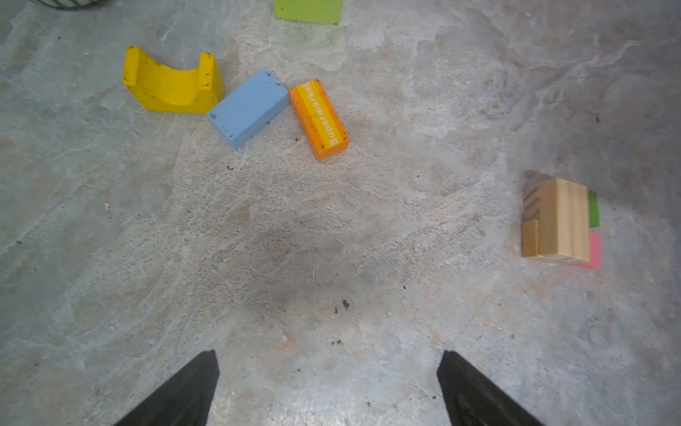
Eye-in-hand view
**Question:** Horizontally in the camera view, the space between the orange block located at column 319, row 120 and the yellow arch lies on which side of the yellow arch, right or left?
**Answer:** right

**Question:** If the photo were mistakenly rotated 180 degrees and then flipped left-to-right, which side of centre would the yellow arch be on, left or right?
**Answer:** left

